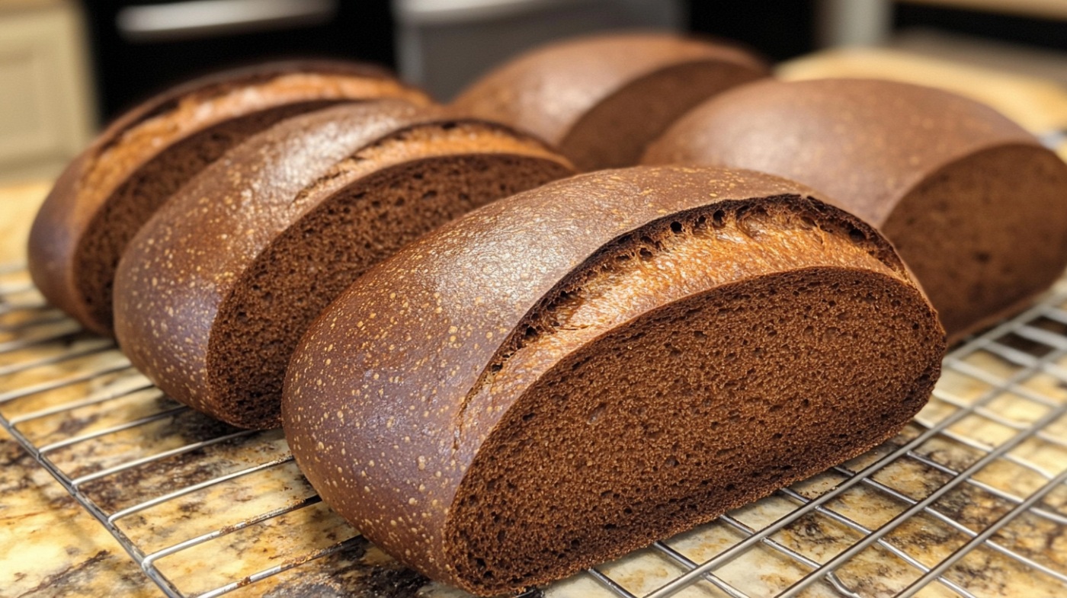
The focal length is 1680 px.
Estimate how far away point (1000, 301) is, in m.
0.83
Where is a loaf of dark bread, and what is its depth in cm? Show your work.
Pixel: (296, 241)
Edges: (127, 353), (488, 123)
Apparent size = √((488 - 127)² + (353 - 123)²) = 428 px
Real size ≈ 18.0 cm
Depth = focal length × real size / apparent size = 1680 × 18.0 / 428 = 70.7 cm
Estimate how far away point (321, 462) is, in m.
0.63
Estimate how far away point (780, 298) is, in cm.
64.6
